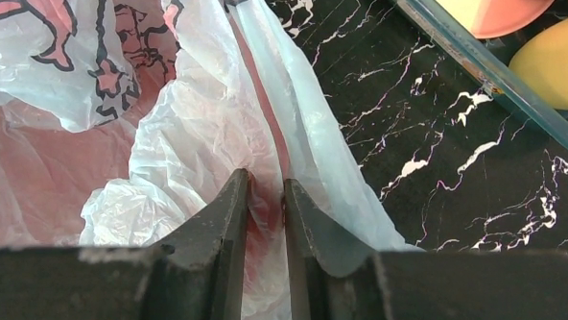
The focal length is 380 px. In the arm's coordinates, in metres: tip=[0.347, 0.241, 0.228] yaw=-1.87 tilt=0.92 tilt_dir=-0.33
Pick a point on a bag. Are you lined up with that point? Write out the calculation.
Bag: pixel (82, 19)
Going straight down, the gripper lands at: (267, 185)
Error right in the image ~ -0.088 m
Error up in the image ~ 0.078 m
Image right, in the arm's axes = (cos(yaw), sin(yaw)) = (cos(-1.87), sin(-1.87)) = (-0.295, -0.956)
Image up, in the arm's axes = (-sin(yaw), cos(yaw)) = (0.956, -0.295)
Move = error right * image right + error up * image up = -0.088 * (-0.295, -0.956) + 0.078 * (0.956, -0.295) = (0.101, 0.061) m
New position = tip + move = (0.347, 0.241) + (0.101, 0.061) = (0.448, 0.302) m
Distance to move = sqrt(0.101**2 + 0.061**2) = 0.118 m
Lined up (within 0.02 m)? 0.118 >= 0.02, so no
